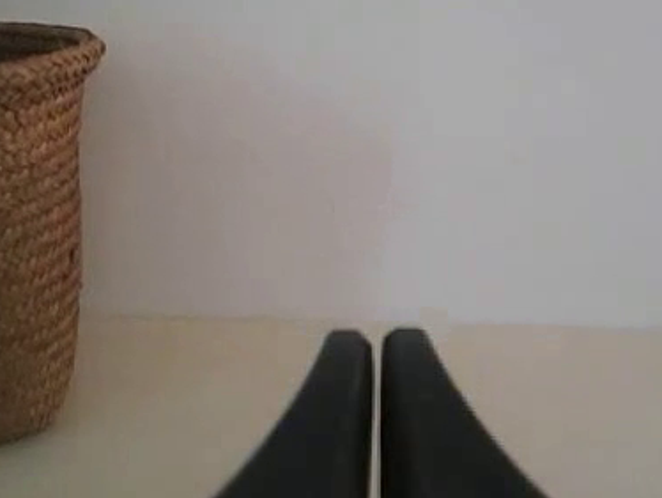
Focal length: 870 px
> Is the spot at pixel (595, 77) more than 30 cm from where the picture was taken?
Yes
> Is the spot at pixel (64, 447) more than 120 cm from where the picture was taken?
No
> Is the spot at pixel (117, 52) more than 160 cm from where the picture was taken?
No
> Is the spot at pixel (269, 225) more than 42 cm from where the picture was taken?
Yes
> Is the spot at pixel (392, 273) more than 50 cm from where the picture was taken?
Yes
